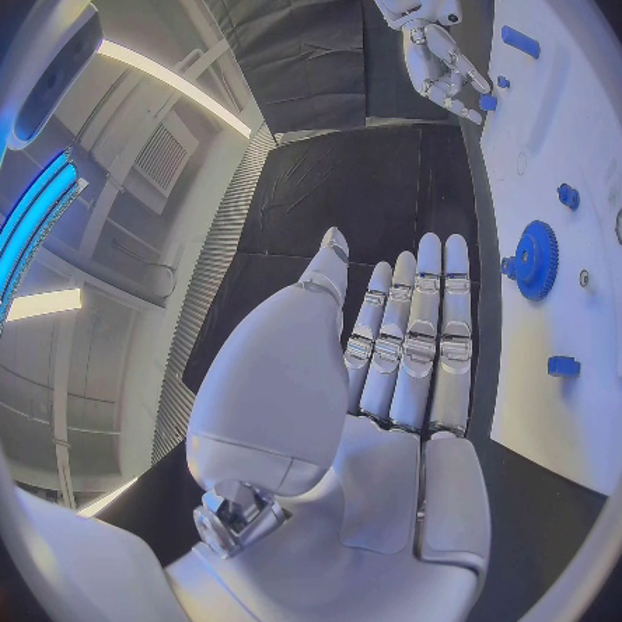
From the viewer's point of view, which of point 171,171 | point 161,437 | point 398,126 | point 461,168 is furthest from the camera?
point 171,171

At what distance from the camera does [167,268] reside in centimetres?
151.9

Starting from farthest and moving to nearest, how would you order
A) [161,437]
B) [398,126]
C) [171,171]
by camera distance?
[171,171], [161,437], [398,126]

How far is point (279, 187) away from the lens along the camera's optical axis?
1.15 m

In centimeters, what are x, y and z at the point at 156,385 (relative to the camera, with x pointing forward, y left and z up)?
(128.1, 132.0, -51.7)

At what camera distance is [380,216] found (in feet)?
2.56

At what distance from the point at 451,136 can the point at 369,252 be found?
0.80m

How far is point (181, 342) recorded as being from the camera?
1.28m

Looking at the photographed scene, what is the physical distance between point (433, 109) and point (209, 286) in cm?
186.1

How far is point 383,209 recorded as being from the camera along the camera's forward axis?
78.5 centimetres

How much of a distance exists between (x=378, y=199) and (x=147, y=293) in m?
2.04

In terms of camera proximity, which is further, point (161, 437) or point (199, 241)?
point (199, 241)

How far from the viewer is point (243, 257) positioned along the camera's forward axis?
3.733 feet

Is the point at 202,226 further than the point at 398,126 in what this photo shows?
Yes

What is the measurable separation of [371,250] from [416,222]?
0.22m

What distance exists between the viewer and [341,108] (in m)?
1.00

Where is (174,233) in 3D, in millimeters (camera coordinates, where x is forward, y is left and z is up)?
(1563, 1363, 604)

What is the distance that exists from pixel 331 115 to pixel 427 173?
0.79m

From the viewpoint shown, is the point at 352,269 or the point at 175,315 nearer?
the point at 352,269

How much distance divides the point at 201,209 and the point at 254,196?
0.79 m

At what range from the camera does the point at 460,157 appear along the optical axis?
66.4 cm

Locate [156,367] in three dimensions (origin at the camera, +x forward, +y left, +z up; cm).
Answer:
(132.1, 134.0, -40.0)

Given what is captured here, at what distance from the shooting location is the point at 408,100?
0.85m
